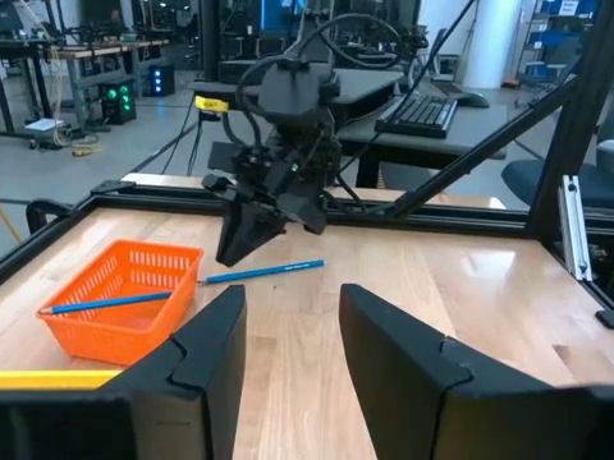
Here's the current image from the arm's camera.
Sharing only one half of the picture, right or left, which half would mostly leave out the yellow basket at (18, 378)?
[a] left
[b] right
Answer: [b]
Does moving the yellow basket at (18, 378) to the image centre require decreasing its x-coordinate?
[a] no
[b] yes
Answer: [a]
